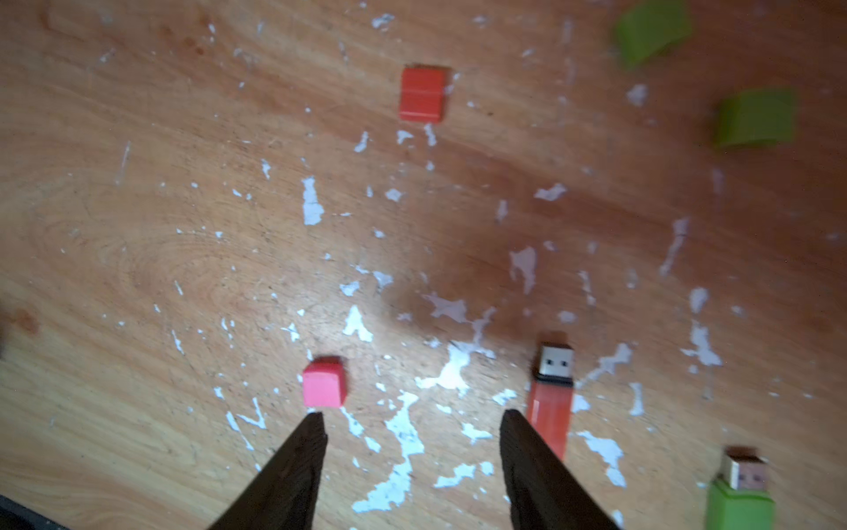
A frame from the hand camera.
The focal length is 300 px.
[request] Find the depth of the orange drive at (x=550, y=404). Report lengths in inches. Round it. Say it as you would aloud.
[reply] Five inches
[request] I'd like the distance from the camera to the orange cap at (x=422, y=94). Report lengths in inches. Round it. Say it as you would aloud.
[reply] Five inches
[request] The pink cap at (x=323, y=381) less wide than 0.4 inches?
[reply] No
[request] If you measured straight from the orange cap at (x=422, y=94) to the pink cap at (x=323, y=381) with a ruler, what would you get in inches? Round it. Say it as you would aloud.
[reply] Five inches
